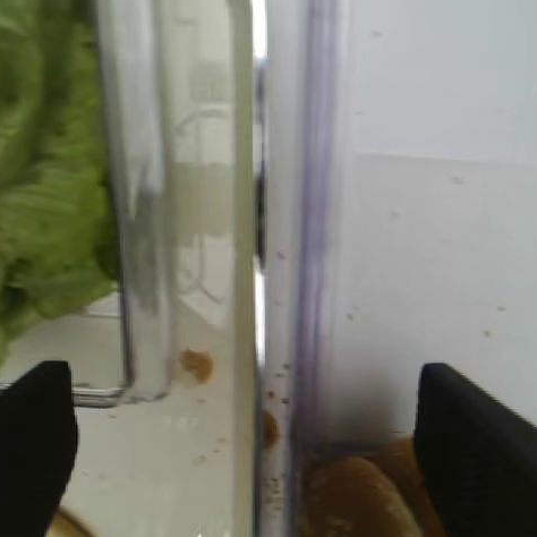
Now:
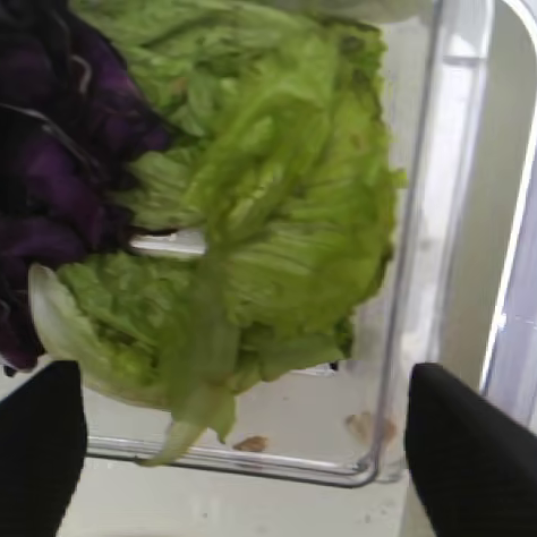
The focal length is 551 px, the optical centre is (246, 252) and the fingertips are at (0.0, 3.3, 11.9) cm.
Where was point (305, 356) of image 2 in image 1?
[80, 291]
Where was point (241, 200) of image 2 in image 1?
out of view
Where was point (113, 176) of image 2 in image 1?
out of view
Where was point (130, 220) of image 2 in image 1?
out of view
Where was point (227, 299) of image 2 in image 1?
out of view
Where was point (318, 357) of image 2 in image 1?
[95, 291]
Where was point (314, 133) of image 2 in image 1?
[29, 62]
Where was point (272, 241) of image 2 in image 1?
[41, 181]
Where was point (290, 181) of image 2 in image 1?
[37, 117]
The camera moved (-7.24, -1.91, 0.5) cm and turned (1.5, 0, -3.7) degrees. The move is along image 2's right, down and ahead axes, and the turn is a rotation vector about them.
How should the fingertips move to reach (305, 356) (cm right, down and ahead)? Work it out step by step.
Match in image 1: (80, 291)
Lens distortion: small
Corrected for the turn = (80, 291) rotated by (-1.5, 0, 3.7) degrees = (77, 295)
Disparity in x = 77 − 305 = -228 px
Pixels from centre = 77 − 246 = -169 px
Depth = (focal length × move right − pixels from centre × move ahead) ÷ disparity = (551 × (-7.24) − (-169) × 0.5) ÷ (-228) = (-3989.24 − (-84.5)) ÷ (-228) = -3904.74 ÷ (-228) = 17.1 cm
Right of the camera = (x − centre x) × depth ÷ focal length = (305 − 246) × 17.1 ÷ 551 = 1.8 cm
Down from the camera = (y − centre y) × depth ÷ focal length = (356 − 252) × 17.1 ÷ 551 = 3.2 cm
From the fingertips = (right, down, depth) − fingertips = (1.8, 3.2, 17.1) − (0.0, 3.3, 11.9) = (1.8, -0.1, 5.2) cm
Would closing now pinch that exact spot? no
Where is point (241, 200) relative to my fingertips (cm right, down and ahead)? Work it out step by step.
Match in image 1: out of view, so can't triangulate
Depth by eye ≈ 16.6 cm
Right of the camera = (x − centre x) × depth ÷ focal length = (241 − 246) × 16.6 ÷ 551 = -0.2 cm
Down from the camera = (y − centre y) × depth ÷ focal length = (200 − 252) × 16.6 ÷ 551 = -1.6 cm
From the fingertips = (right, down, depth) − fingertips = (-0.2, -1.6, 16.6) − (0.0, 3.3, 11.9) = (-0.2, -4.9, 4.7) cm
Would closing now pinch that exact spot? no
